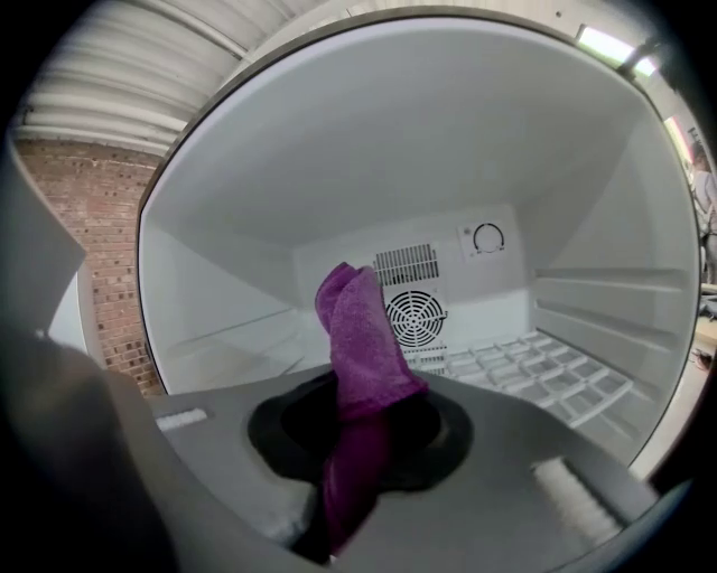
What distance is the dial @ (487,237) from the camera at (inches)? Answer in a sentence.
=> The distance from the camera to the dial @ (487,237) is 7.3 inches.
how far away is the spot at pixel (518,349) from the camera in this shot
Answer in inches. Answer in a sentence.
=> The spot at pixel (518,349) sits 5.8 inches from the camera.
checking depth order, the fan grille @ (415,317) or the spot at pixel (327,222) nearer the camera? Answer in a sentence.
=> Of the fan grille @ (415,317) and the spot at pixel (327,222), the one in front from the camera's view is the spot at pixel (327,222).
